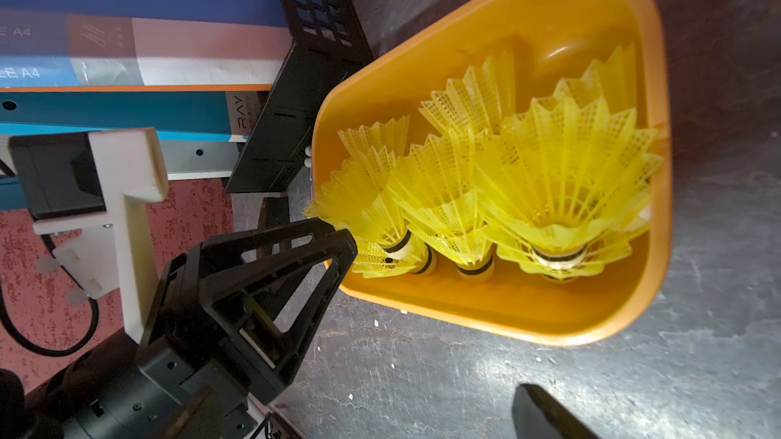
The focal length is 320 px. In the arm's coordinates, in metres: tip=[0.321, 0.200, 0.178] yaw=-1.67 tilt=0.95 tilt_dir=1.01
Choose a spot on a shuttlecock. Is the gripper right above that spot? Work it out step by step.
Shuttlecock: at (476, 101)
Spot straight below the gripper: (531, 321)
Gap right in the image: about -0.040 m
Gap up in the image: about 0.111 m
Image right, in the arm's axes = (cos(yaw), sin(yaw)) = (cos(-1.67), sin(-1.67)) = (-0.099, -0.995)
Image up, in the arm's axes = (-sin(yaw), cos(yaw)) = (0.995, -0.099)
Move = gap right * image right + gap up * image up = -0.040 * (-0.099, -0.995) + 0.111 * (0.995, -0.099) = (0.114, 0.029) m
Target = tip + move = (0.321, 0.200) + (0.114, 0.029) = (0.435, 0.229) m
Length of the move = sqrt(0.114^2 + 0.029^2) = 0.118 m
Lined up (within 0.02 m)? 0.118 >= 0.02, so no
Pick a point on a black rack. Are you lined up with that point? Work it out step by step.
Black rack: at (329, 50)
Spot straight below the gripper: (531, 321)
Gap right in the image: about -0.184 m
Gap up in the image: about 0.179 m
Image right, in the arm's axes = (cos(yaw), sin(yaw)) = (cos(-1.67), sin(-1.67)) = (-0.099, -0.995)
Image up, in the arm's axes = (-sin(yaw), cos(yaw)) = (0.995, -0.099)
Move = gap right * image right + gap up * image up = -0.184 * (-0.099, -0.995) + 0.179 * (0.995, -0.099) = (0.196, 0.165) m
Target = tip + move = (0.321, 0.200) + (0.196, 0.165) = (0.517, 0.365) m
Length of the move = sqrt(0.196^2 + 0.165^2) = 0.256 m
Lined up (within 0.02 m)? 0.256 >= 0.02, so no
